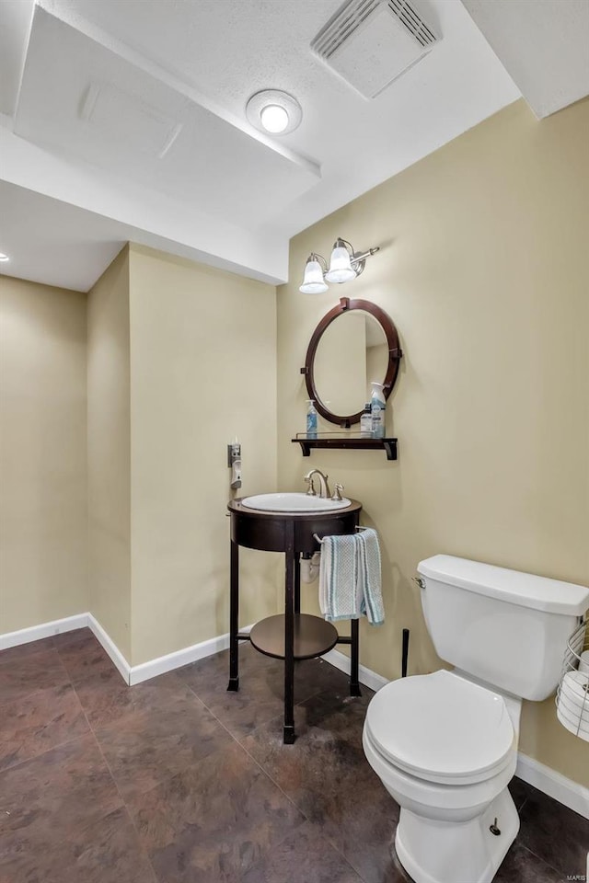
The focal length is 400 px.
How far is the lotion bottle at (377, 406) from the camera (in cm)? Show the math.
Edges: (377, 383), (377, 436)
True span ≈ 24.8 cm
Apparent span = 436 - 383 = 53 px
Distance from the camera = focal length * true span / apparent span = 400 * 24.8 / 53 = 187.2 cm
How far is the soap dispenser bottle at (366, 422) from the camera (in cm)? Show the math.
Edges: (366, 402), (366, 437)
True span ≈ 16.7 cm
Apparent span = 437 - 402 = 35 px
Distance from the camera = focal length * true span / apparent span = 400 * 16.7 / 35 = 190.9 cm
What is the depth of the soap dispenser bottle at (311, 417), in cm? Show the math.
Edges: (312, 400), (311, 438)
True span ≈ 21.0 cm
Apparent span = sqrt((312 - 311)^2 + (438 - 400)^2) = 38 px
Distance from the camera = focal length * true span / apparent span = 400 * 21.0 / 38 = 221.1 cm
